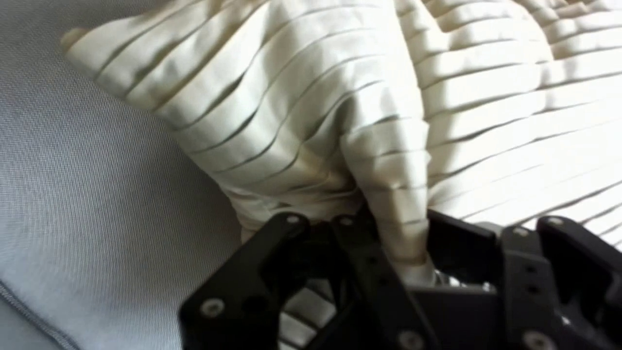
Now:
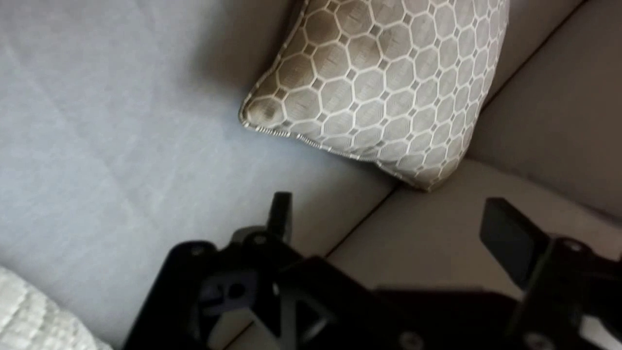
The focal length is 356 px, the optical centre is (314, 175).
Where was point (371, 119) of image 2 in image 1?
out of view
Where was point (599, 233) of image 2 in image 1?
out of view
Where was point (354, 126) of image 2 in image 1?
out of view
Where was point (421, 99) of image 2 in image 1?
out of view
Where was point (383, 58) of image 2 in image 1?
out of view
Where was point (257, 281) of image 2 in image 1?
on the gripper
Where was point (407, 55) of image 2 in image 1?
out of view
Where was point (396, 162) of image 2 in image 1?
out of view
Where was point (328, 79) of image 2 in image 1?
out of view
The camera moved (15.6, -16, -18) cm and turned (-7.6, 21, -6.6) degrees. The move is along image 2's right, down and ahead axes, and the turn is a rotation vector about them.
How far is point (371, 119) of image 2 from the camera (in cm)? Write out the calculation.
Match in image 1: out of view, so can't triangulate
Depth by eye ≈ 51.2 cm
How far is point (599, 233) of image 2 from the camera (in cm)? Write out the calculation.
Match in image 1: out of view, so can't triangulate
Depth by eye ≈ 46.8 cm
